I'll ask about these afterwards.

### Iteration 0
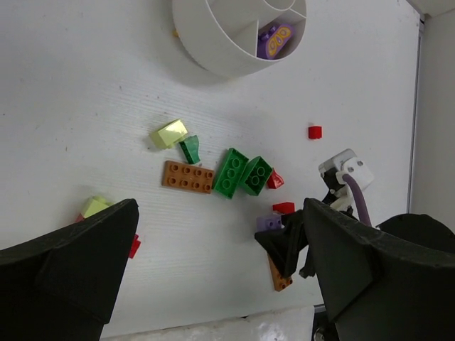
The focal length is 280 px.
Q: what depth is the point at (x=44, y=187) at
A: 0.272 m.
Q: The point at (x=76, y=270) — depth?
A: 0.093 m.

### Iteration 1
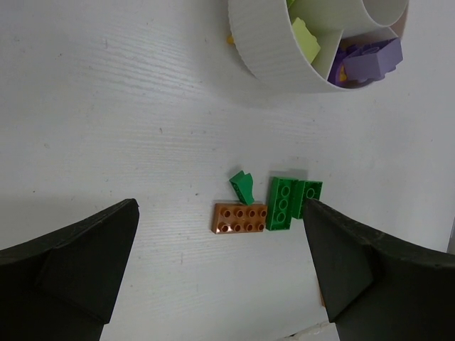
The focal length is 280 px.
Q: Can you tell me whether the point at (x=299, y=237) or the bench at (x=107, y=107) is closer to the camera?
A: The bench at (x=107, y=107).
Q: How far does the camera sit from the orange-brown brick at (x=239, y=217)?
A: 0.298 m.
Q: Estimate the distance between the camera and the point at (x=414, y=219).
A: 0.524 m.
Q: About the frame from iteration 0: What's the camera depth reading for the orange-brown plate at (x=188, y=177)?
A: 0.346 m.

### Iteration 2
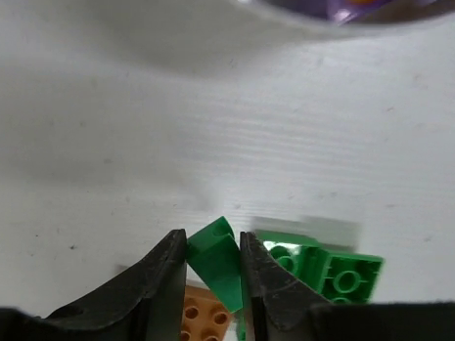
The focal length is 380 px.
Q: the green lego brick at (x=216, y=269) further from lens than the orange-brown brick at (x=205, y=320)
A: No.

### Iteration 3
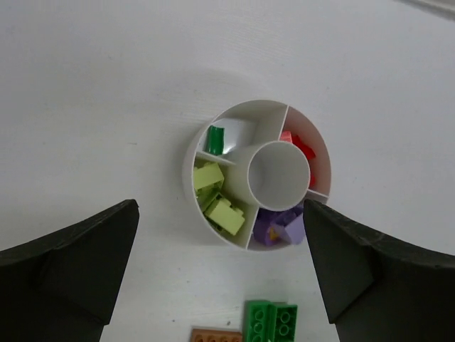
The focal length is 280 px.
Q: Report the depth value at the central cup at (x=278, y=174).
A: 0.282 m.
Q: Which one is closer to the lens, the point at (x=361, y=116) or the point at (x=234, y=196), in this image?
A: The point at (x=234, y=196).
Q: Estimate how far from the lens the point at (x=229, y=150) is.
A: 0.339 m.
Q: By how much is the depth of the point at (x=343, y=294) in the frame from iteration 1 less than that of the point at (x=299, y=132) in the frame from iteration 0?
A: 0.367 m.

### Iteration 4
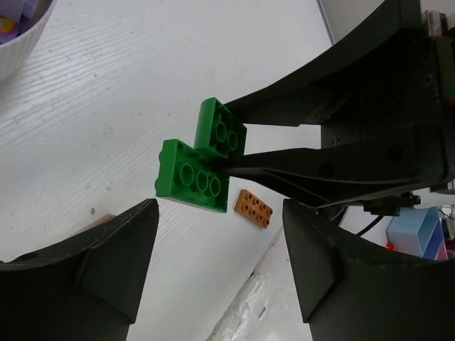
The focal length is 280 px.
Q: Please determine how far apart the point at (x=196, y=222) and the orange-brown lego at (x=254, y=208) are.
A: 0.092 m.
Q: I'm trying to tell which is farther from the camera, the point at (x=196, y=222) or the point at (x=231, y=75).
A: The point at (x=231, y=75).
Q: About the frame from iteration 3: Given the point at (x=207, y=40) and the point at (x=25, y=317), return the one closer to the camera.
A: The point at (x=25, y=317).
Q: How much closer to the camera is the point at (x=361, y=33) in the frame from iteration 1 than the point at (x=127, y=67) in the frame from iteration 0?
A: 0.084 m.
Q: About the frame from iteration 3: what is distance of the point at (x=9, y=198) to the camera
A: 0.283 m.
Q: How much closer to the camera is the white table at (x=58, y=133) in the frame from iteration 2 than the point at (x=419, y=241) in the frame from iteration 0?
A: 0.045 m.
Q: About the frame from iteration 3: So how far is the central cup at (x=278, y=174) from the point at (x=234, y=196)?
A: 0.050 m.
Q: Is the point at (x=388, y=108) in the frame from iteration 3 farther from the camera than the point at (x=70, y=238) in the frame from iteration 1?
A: Yes.
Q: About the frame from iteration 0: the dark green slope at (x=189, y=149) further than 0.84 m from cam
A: No.
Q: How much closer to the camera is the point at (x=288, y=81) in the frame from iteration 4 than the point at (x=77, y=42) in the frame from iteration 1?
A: 0.049 m.
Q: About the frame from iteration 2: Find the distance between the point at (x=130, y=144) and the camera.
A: 0.180 m.
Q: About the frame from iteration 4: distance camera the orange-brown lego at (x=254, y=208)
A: 0.384 m.
